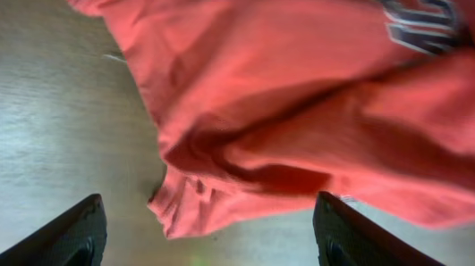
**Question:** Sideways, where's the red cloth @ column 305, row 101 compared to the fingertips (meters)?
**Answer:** right by 0.052

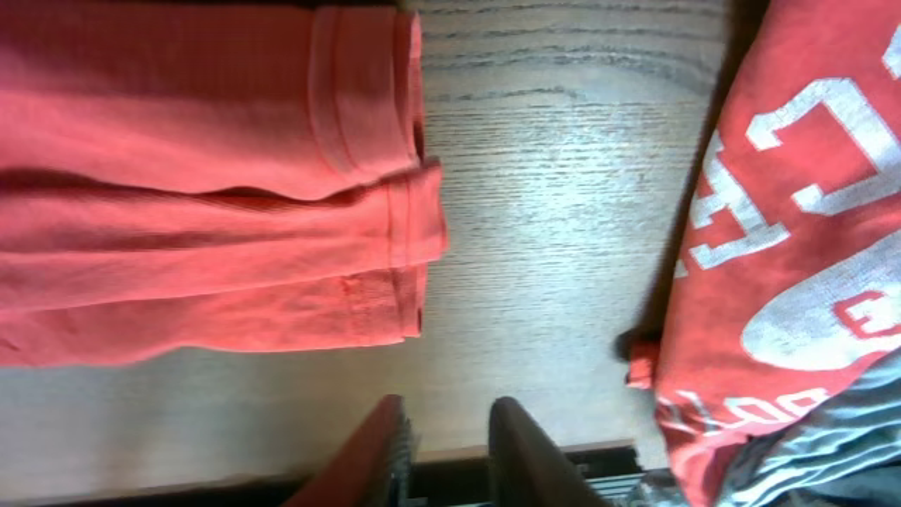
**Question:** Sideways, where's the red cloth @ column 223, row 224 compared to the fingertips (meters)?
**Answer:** left by 0.065

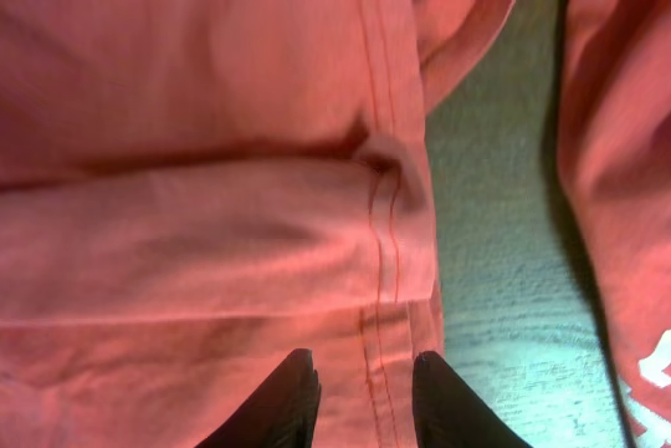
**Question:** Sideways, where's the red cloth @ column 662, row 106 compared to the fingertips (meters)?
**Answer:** right by 0.108

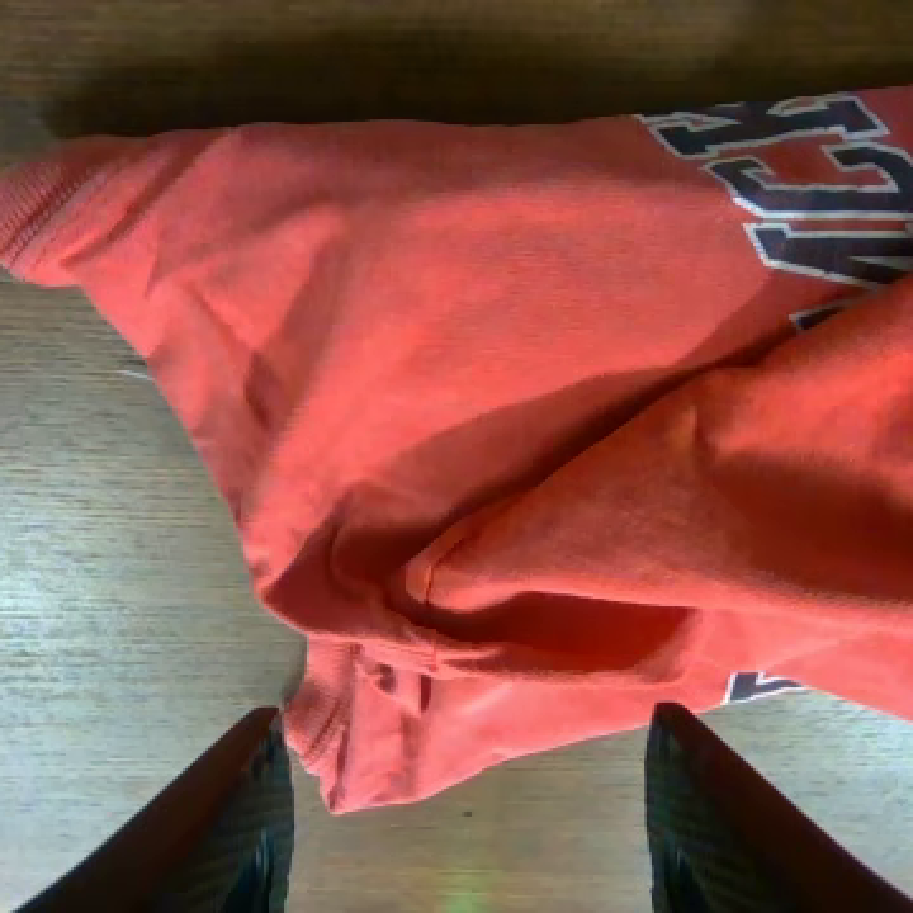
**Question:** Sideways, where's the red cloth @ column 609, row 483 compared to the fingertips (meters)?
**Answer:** right by 0.030

